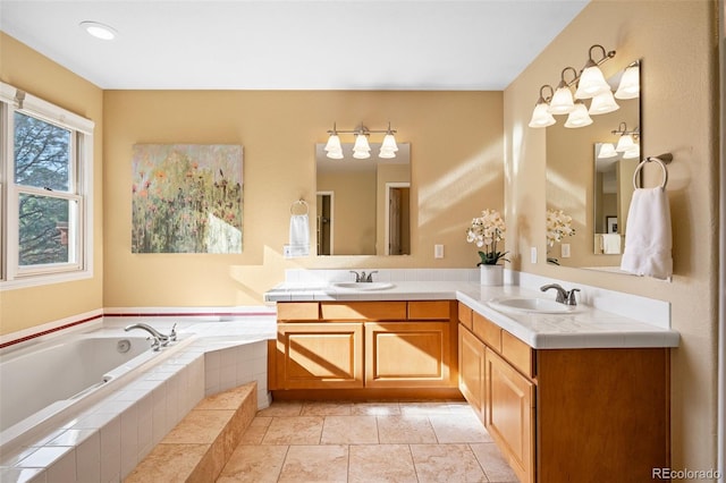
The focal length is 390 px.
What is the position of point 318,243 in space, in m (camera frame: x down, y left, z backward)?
(0.01, 0.37, -3.24)

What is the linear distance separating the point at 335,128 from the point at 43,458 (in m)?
2.66

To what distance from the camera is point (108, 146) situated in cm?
318

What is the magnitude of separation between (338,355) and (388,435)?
609 mm

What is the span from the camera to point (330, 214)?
3217mm

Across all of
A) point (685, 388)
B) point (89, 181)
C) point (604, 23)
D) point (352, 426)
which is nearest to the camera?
point (685, 388)

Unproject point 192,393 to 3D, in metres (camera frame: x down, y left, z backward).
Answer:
(0.86, 0.97, -2.22)

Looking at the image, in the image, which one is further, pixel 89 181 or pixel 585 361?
pixel 89 181

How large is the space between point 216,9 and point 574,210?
225 centimetres

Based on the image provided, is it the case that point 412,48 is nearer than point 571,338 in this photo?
No

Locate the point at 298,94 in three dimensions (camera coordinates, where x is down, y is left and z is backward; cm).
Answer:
(-121, 53, -322)

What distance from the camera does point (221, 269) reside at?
3219 mm

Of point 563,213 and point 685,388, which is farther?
point 563,213

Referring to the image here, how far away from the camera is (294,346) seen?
106 inches

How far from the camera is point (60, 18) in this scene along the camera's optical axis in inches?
86.4

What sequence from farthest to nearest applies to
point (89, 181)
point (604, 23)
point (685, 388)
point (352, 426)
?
point (89, 181), point (352, 426), point (604, 23), point (685, 388)

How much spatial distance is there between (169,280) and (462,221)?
2.46 metres

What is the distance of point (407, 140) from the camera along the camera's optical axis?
3250mm

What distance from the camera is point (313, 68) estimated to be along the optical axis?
9.23 feet

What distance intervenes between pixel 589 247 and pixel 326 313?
5.41 feet

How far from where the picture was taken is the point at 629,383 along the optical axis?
59.7 inches

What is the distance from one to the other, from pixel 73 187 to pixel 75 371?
1.34 metres

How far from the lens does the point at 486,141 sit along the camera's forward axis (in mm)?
3252
